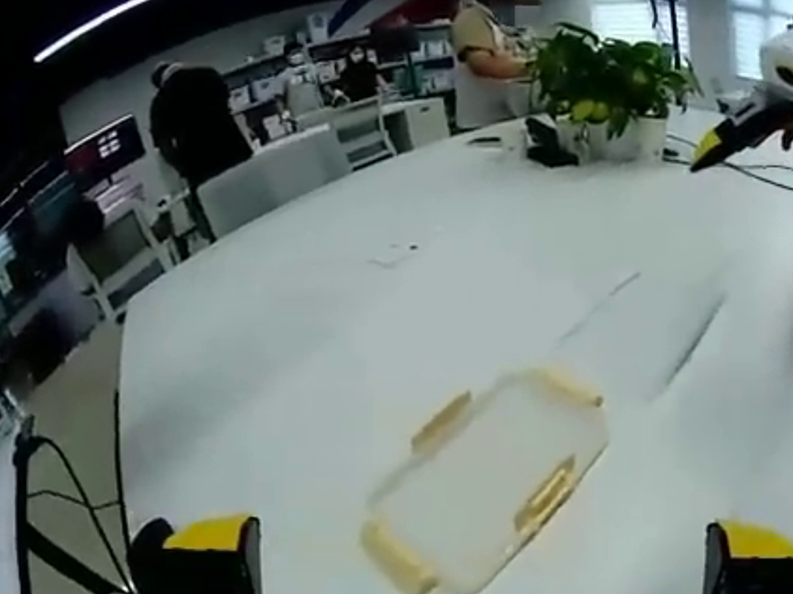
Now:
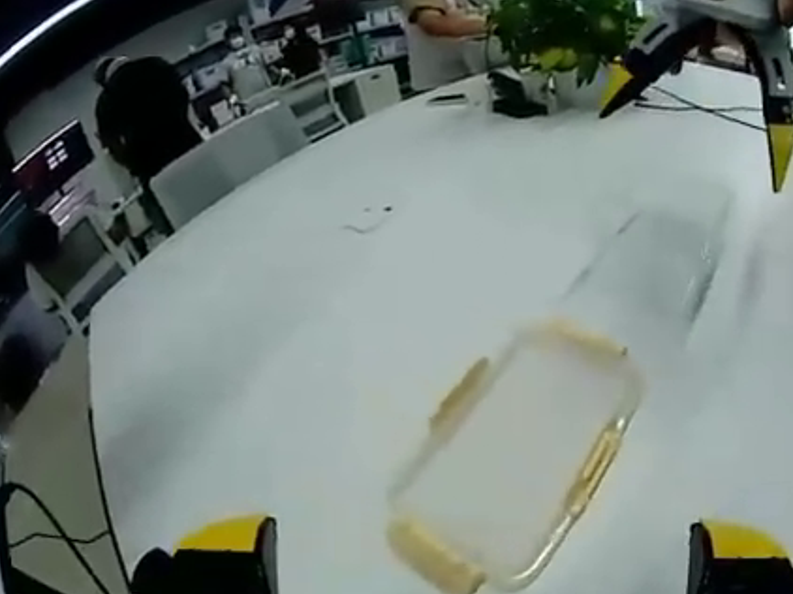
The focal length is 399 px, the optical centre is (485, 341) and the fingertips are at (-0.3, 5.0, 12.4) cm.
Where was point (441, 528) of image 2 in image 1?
[404, 534]
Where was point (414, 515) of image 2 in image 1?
[383, 520]
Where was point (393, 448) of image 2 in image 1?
[381, 458]
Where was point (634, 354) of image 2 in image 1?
[608, 404]
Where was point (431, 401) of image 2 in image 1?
[419, 424]
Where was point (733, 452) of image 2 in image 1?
[688, 502]
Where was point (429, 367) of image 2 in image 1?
[423, 394]
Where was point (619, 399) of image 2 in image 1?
[587, 442]
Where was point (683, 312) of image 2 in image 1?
[664, 370]
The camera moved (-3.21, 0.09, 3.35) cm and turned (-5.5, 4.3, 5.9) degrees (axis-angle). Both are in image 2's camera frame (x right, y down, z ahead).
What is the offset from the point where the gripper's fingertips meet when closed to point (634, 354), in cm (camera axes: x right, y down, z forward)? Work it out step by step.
Same point in image 1: (608, 404)
Lens distortion: small
Corrected for the turn = (608, 404) rotated by (5.5, -4.3, -5.9) degrees = (579, 353)
Disparity in x = 579 - 634 = -55 px
Pixels from centre = 579 - 485 = 94 px
Depth = (focal length * move right - pixels from centre * move ahead) / disparity = (399 * (-3.21) - 94 * 3.35) / (-55) = (-1280.79 - 314.9) / (-55) = -1595.69 / (-55) = 29.0 cm
Right of the camera ≈ 11.4 cm
Down from the camera ≈ 1.0 cm
From the fingertips = (right, down, depth) - fingertips = (11.4, 1.0, 29.0) - (-0.3, 5.0, 12.4) = (11.7, -4.0, 16.6) cm
Would closing now pinch that exact spot? no
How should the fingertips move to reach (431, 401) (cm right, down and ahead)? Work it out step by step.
Same point in image 1: (419, 424)
Lens distortion: small
Corrected for the turn = (419, 424) rotated by (5.5, -4.3, -5.9) degrees = (396, 393)
Disparity in x = 396 - 431 = -35 px
Pixels from centre = 396 - 485 = -89 px
Depth = (focal length * move right - pixels from centre * move ahead) / disparity = (399 * (-3.21) - (-89) * 3.35) / (-35) = (-1280.79 - (-298.15)) / (-35) = -982.64 / (-35) = 28.1 cm
Right of the camera = (x - centre x) * depth / focal length = (431 - 485) * 28.1 / 399 = -3.8 cm
Down from the camera = (y - centre y) * depth / focal length = (401 - 341) * 28.1 / 399 = 4.2 cm
From the fingertips = (right, down, depth) - fingertips = (-3.8, 4.2, 28.1) - (-0.3, 5.0, 12.4) = (-3.5, -0.8, 15.7) cm
Would closing now pinch that exact spot? no
